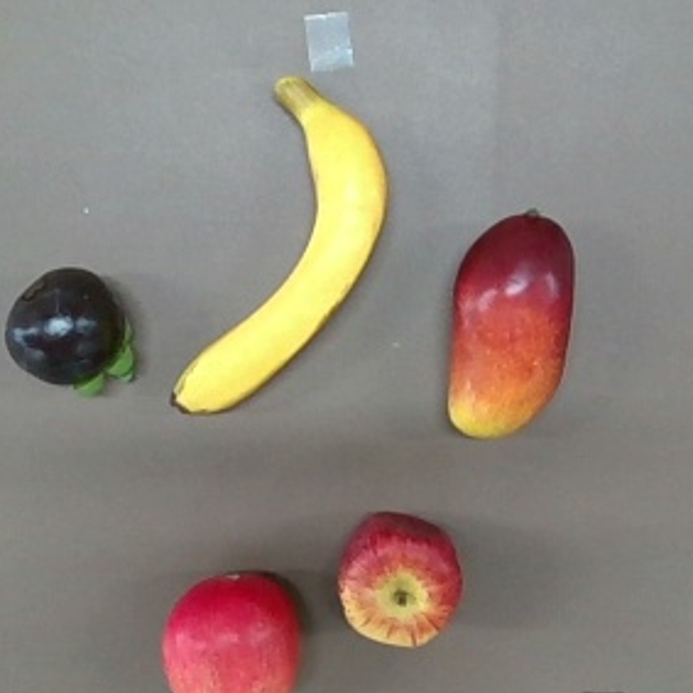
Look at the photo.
**Question:** Range to the banana (inches)? No need to be exact.
**Answer:** 20 in

**Question:** narrower than 3 in, the apple? Yes or no?
**Answer:** yes

**Question:** Estimate the distance that separates the banana at pixel x=314, y=253 and the apple at pixel x=400, y=579. Report lengths in inches. No need to be exact.
**Answer:** 7 in

